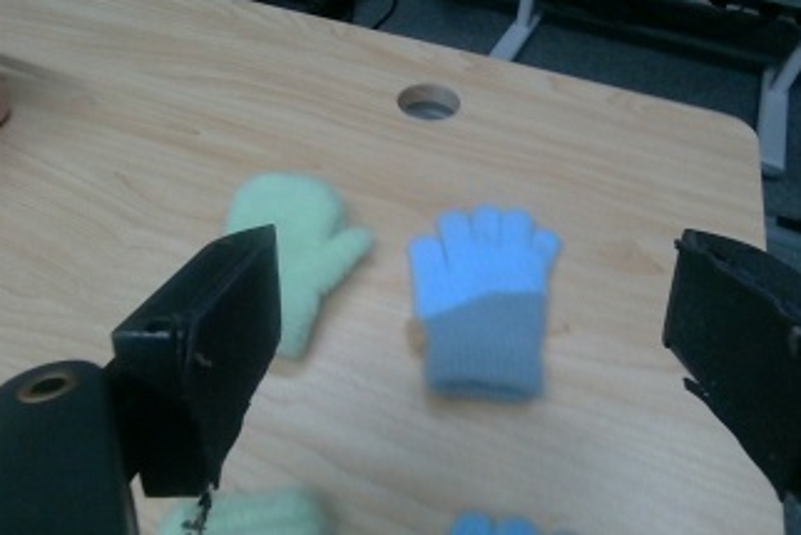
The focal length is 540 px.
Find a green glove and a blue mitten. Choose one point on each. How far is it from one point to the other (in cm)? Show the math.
Green glove: pixel (294, 202), depth ≈ 31.3 cm
Blue mitten: pixel (481, 267), depth ≈ 30.8 cm
Difference across the image ≈ 11.3 cm
Depth difference = 31.3 − 30.8 = 0.5 cm
Total distance = √(difference across the image² + depth difference²) = √(11.3² + 0.5²) = 11.3 cm
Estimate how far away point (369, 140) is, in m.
0.395
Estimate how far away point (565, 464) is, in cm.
24.8
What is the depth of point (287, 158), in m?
0.379
